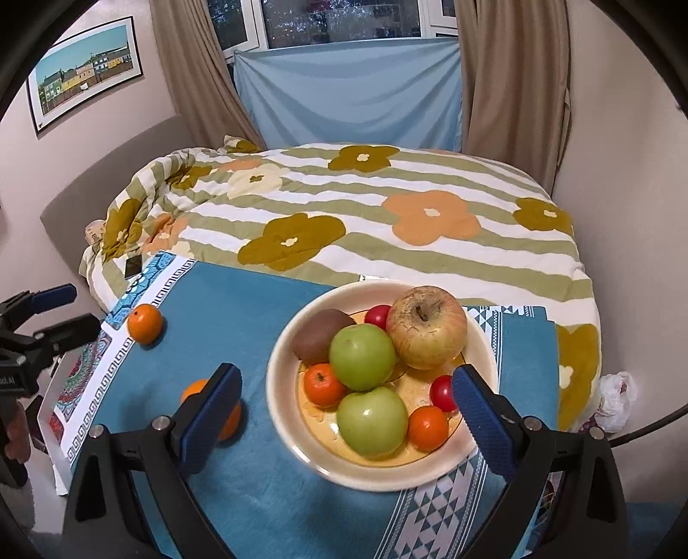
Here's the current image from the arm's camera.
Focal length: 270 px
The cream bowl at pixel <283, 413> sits 19.5 cm from the camera.
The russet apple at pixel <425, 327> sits 19.6 cm from the camera.
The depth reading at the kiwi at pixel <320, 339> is 22.6 cm.
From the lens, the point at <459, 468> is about 17.2 cm away.
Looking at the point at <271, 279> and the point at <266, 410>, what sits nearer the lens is the point at <266, 410>.
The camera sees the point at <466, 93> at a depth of 87.4 cm.
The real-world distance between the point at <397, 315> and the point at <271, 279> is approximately 19.9 cm.
